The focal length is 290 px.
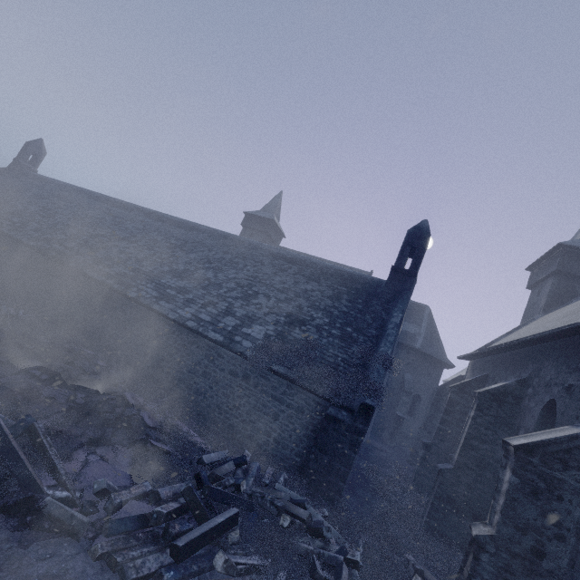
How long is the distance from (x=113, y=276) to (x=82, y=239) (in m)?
5.88

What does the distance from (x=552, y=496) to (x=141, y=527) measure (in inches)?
290

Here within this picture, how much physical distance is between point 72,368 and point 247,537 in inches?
264

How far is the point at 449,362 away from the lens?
76.9 feet

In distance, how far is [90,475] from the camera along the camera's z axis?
5453 mm

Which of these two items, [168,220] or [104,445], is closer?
[104,445]

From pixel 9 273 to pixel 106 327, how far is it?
29.6 ft

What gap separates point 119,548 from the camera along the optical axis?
4.40 m

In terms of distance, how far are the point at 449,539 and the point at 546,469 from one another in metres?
5.41

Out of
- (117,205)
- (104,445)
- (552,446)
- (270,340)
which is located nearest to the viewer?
(552,446)

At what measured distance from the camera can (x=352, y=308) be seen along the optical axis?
13.6m

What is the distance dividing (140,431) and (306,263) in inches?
496

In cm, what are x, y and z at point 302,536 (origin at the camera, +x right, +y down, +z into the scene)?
(26, 527, 618)

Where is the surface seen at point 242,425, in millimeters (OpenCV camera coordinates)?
(-1644, 4683, 10023)

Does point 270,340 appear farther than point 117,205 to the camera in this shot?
No

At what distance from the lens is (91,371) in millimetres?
8891

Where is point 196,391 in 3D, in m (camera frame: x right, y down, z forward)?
(-3.54, 3.81, 10.95)

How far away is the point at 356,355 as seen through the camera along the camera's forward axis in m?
11.0

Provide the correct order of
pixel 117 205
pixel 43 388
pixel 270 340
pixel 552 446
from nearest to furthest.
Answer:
pixel 552 446
pixel 43 388
pixel 270 340
pixel 117 205

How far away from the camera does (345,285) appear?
50.9ft

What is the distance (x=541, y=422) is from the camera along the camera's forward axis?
7914 mm

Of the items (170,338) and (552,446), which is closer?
(552,446)

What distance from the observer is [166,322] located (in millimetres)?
12312
